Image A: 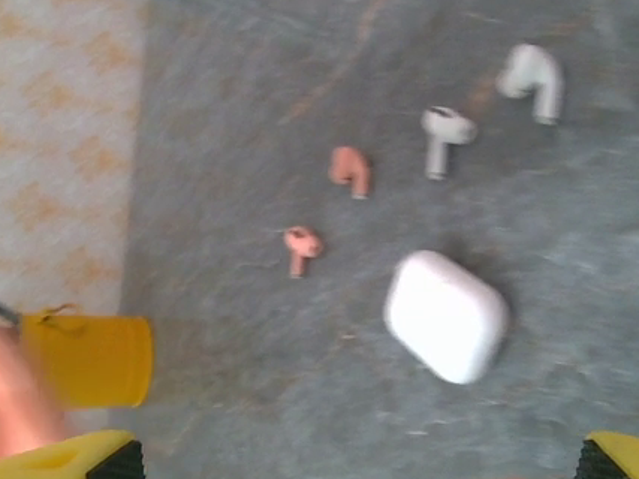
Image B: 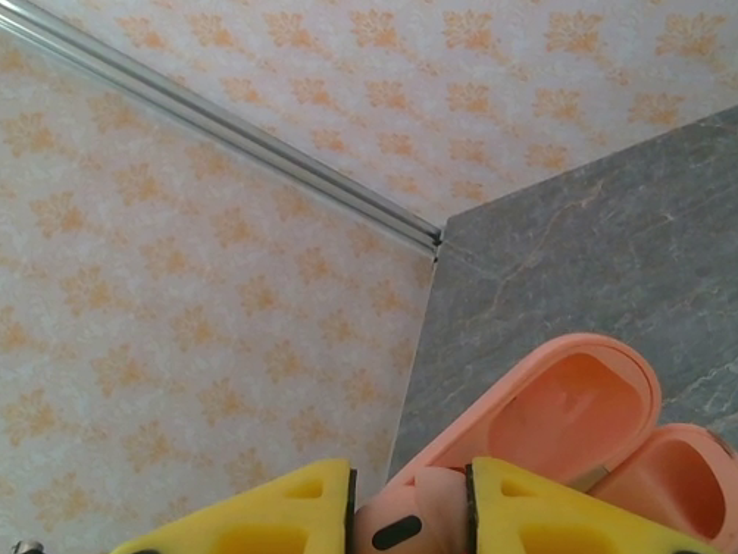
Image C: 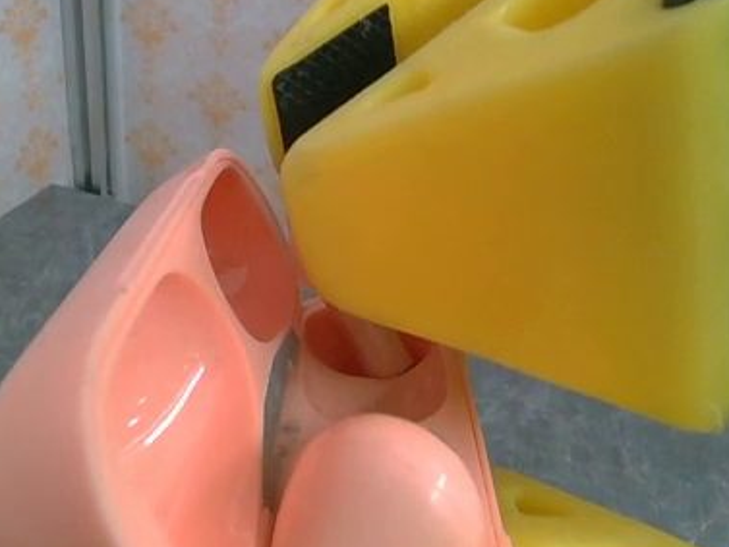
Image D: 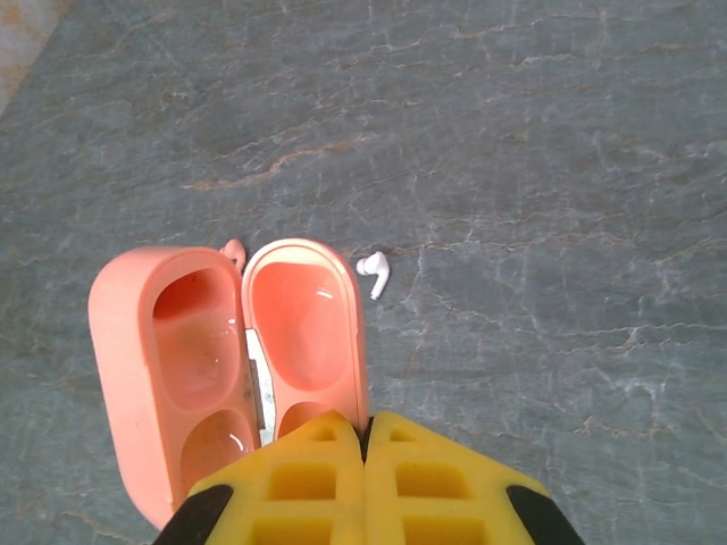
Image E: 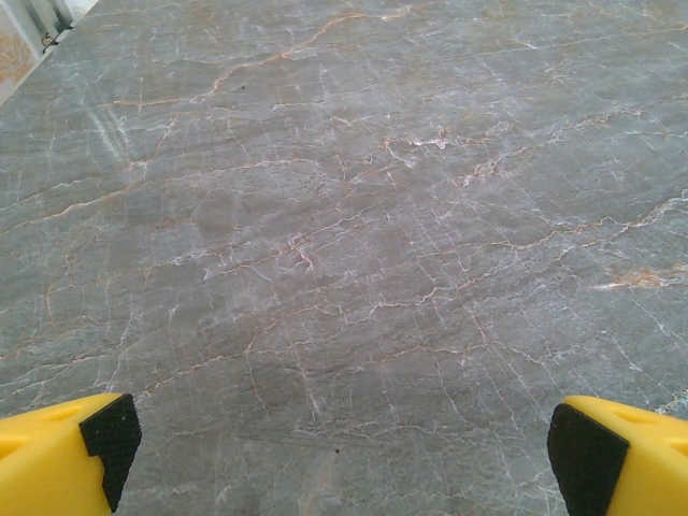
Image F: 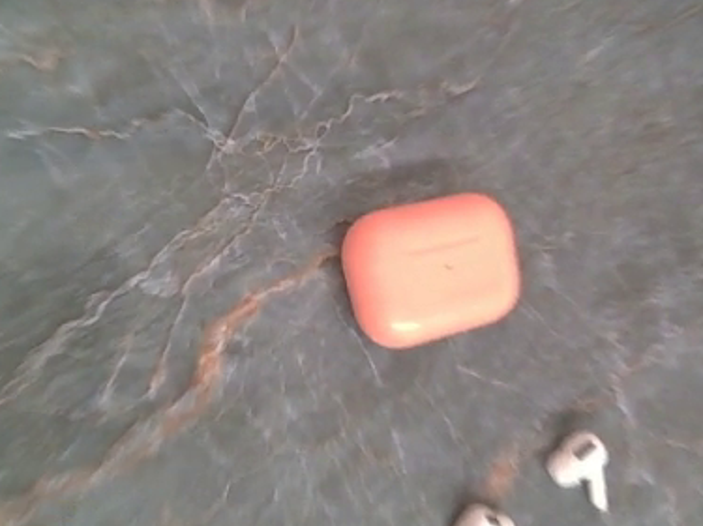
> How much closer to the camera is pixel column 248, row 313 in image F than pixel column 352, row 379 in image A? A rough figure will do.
85 millimetres
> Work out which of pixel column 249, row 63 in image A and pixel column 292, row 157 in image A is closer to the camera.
pixel column 292, row 157 in image A
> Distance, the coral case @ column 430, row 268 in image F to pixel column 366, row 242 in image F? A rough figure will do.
about 22 millimetres
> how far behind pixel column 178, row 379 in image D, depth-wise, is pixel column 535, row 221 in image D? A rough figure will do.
about 215 millimetres
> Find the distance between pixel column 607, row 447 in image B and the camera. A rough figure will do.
about 90 millimetres
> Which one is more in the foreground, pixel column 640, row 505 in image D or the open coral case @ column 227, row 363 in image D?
the open coral case @ column 227, row 363 in image D
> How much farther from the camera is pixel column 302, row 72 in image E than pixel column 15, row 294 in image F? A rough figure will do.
87 millimetres
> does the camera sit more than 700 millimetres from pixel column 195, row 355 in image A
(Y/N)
N
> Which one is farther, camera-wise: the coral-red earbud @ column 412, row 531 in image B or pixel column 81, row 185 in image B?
pixel column 81, row 185 in image B
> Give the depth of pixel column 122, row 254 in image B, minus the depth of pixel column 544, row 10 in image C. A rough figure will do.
637 millimetres
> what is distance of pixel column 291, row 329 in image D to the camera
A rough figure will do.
about 89 millimetres
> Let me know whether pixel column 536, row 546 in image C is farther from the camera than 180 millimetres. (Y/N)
N
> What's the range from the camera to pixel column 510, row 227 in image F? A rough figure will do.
about 249 millimetres
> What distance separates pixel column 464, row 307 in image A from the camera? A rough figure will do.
about 233 millimetres
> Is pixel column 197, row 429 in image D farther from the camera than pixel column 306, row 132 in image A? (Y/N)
N
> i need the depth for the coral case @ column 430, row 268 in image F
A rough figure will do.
about 233 millimetres
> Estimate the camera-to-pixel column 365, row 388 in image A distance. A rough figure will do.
about 310 millimetres
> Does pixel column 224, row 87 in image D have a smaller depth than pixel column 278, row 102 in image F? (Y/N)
N
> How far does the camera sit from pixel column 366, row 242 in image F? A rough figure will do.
about 229 millimetres
